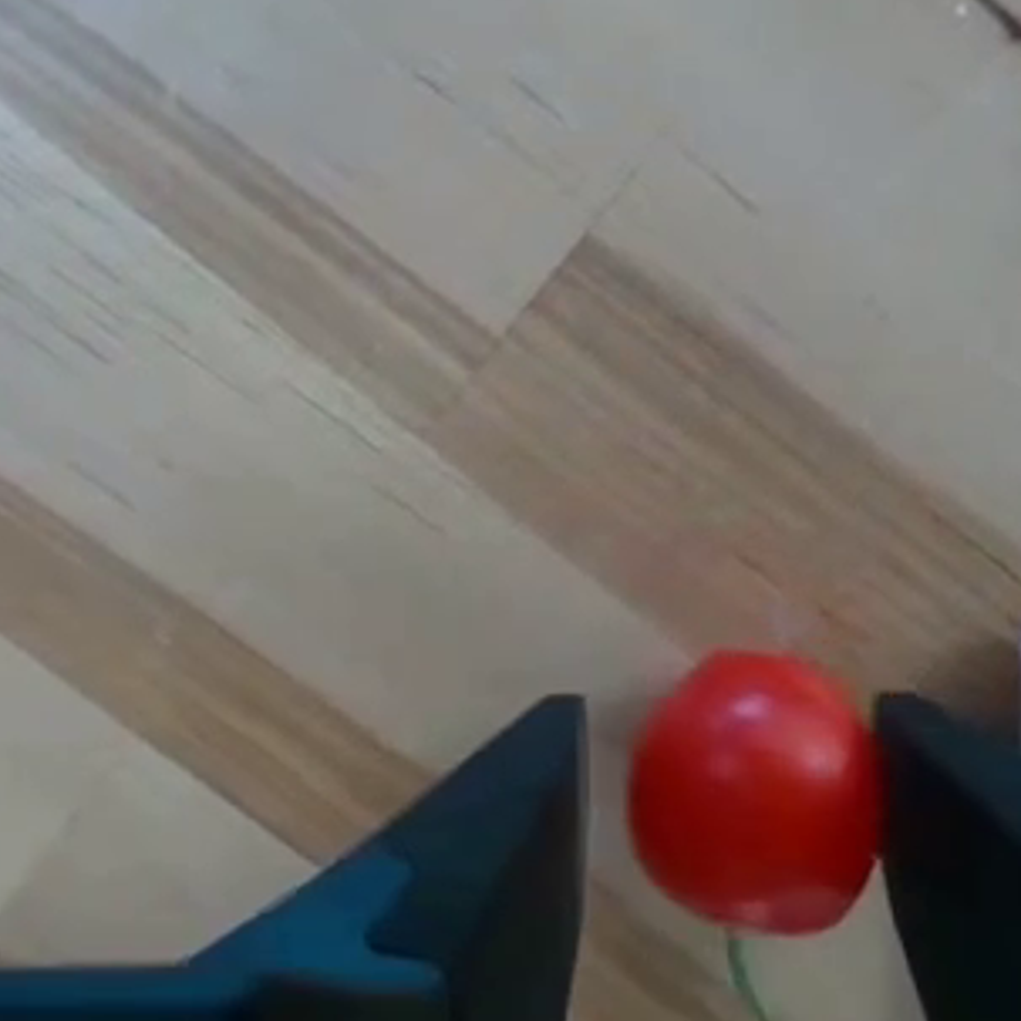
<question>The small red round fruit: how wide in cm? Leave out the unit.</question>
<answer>2.2</answer>
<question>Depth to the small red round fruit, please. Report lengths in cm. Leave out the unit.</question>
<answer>9.5</answer>
